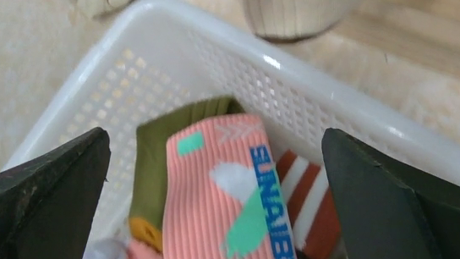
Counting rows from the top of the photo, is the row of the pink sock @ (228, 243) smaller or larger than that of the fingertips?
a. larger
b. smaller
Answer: a.
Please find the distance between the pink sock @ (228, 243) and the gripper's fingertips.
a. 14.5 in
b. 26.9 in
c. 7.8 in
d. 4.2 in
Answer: d.
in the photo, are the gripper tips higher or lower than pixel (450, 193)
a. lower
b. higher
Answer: b.
